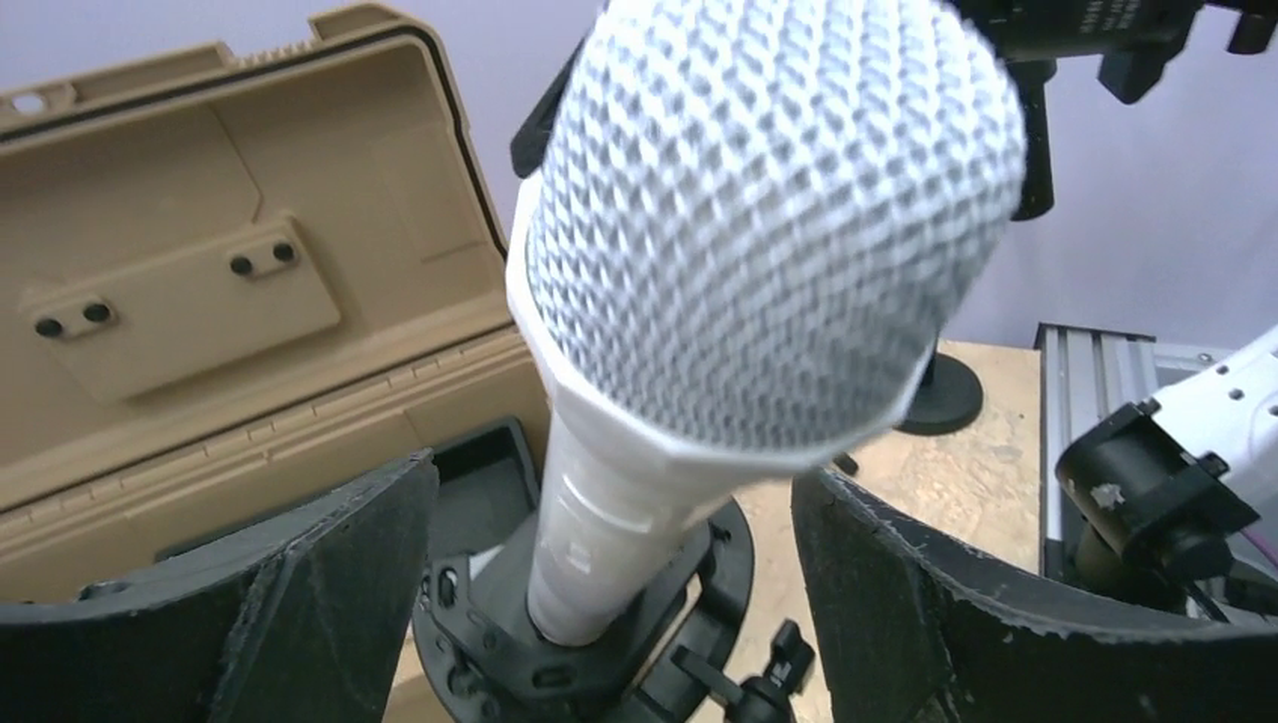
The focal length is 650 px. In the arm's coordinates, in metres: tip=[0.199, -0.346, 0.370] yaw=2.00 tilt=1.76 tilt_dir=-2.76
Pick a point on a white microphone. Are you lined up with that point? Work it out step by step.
White microphone: pixel (778, 187)
Where the gripper would land if it went straight down: (661, 615)
Gap right in the image ≈ 0.033 m
Gap up in the image ≈ -0.061 m (as if seen from straight overhead; perspective puts the point's pixel above the landing spot)
Image right, in the arm's axes = (cos(yaw), sin(yaw)) = (cos(2.00), sin(2.00)) = (-0.416, 0.909)
Image up, in the arm's axes = (-sin(yaw), cos(yaw)) = (-0.909, -0.416)
Move = gap right * image right + gap up * image up = 0.033 * (-0.416, 0.909) + (-0.061) * (-0.909, -0.416) = (0.042, 0.055) m
Goal = tip + move = (0.199, -0.346) + (0.042, 0.055) = (0.241, -0.291) m
Length of the move = sqrt(0.042^2 + 0.055^2) = 0.069 m
Lined up (within 0.02 m)? 0.069 >= 0.02, so no
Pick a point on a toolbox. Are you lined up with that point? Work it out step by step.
Toolbox: pixel (264, 339)
Where the gripper would land if it went straight down: (661, 615)
Gap right in the image ≈ -0.298 m
Gap up in the image ≈ 0.288 m
Image right, in the arm's axes = (cos(yaw), sin(yaw)) = (cos(2.00), sin(2.00)) = (-0.416, 0.909)
Image up, in the arm's axes = (-sin(yaw), cos(yaw)) = (-0.909, -0.416)
Move = gap right * image right + gap up * image up = -0.298 * (-0.416, 0.909) + 0.288 * (-0.909, -0.416) = (-0.138, -0.391) m
Goal = tip + move = (0.199, -0.346) + (-0.138, -0.391) = (0.061, -0.737) m
Length of the move = sqrt((-0.138)^2 + (-0.391)^2) = 0.415 m
Lined up (within 0.02 m)? 0.415 >= 0.02, so no
